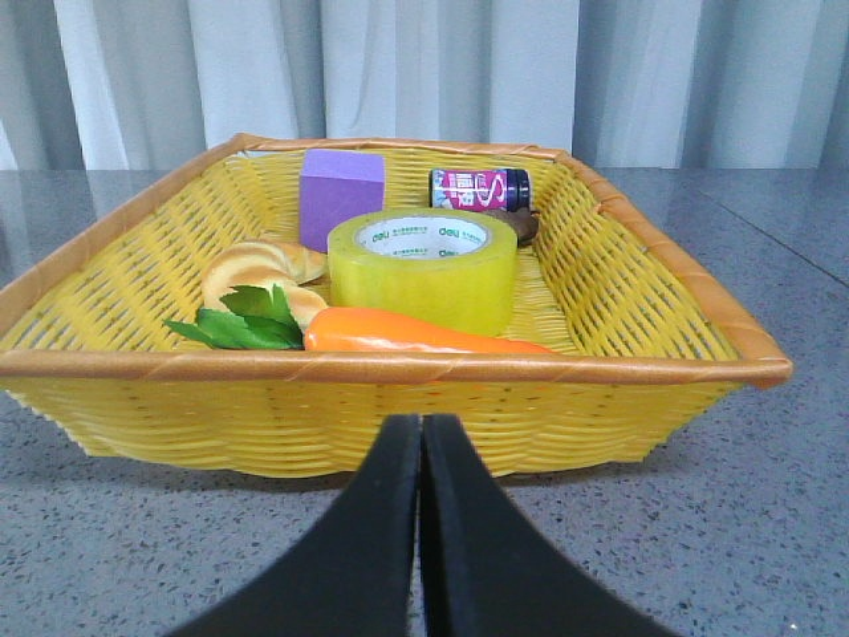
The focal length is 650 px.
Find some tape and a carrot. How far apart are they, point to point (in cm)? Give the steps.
Tape: at (422, 270), depth ~ 33.1 cm
Carrot: at (425, 336), depth ~ 30.3 cm
Offset across the image ~ 3.2 cm
Depth offset = 33.1 - 30.3 = 2.8 cm
Distance = sqrt(offset across the image**2 + depth offset**2) = sqrt(3.2**2 + 2.8**2) = 4.3 cm
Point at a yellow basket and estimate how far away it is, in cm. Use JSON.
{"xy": [624, 254], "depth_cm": 36.3}
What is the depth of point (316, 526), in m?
0.074
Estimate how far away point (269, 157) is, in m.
0.545
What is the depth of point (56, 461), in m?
0.284
